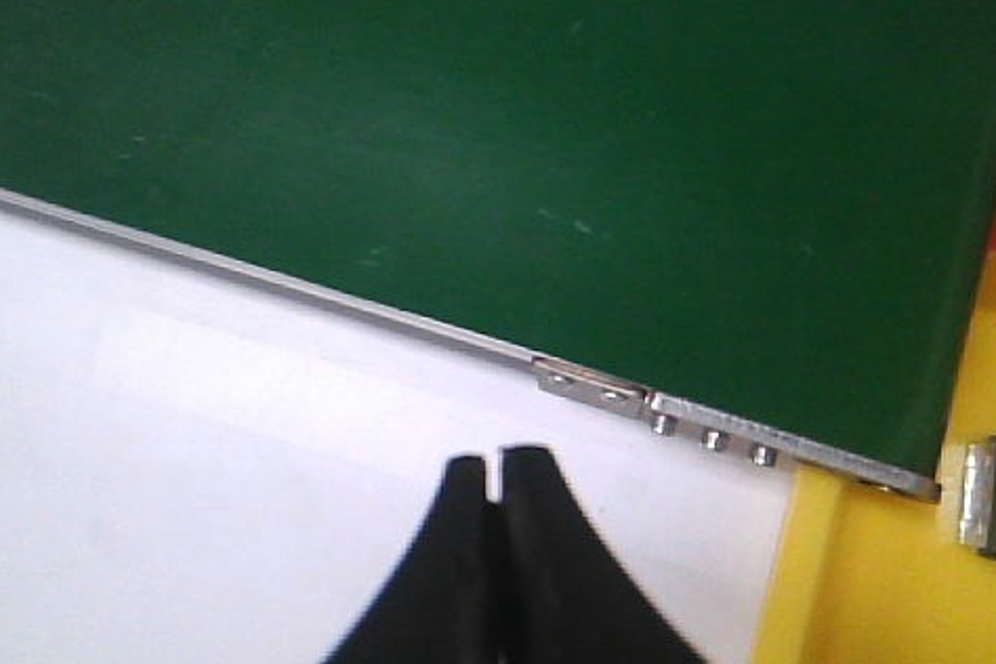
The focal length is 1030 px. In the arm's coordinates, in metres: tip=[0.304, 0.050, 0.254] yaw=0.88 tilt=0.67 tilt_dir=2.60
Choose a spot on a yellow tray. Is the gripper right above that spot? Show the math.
Yellow tray: at (877, 656)
Spot straight below the gripper: (582, 554)
Error right in the image: about 0.087 m
Error up in the image: about -0.032 m
Image right, in the arm's axes = (cos(yaw), sin(yaw)) = (cos(0.88), sin(0.88)) = (0.637, 0.771)
Image up, in the arm's axes = (-sin(yaw), cos(yaw)) = (-0.771, 0.637)
Move = error right * image right + error up * image up = 0.087 * (0.637, 0.771) + (-0.032) * (-0.771, 0.637) = (0.080, 0.047) m
Target = tip + move = (0.304, 0.050) + (0.080, 0.047) = (0.384, 0.097) m
Distance to move = sqrt(0.080^2 + 0.047^2) = 0.093 m
Lined up (within 0.02 m)? 0.093 >= 0.02, so no
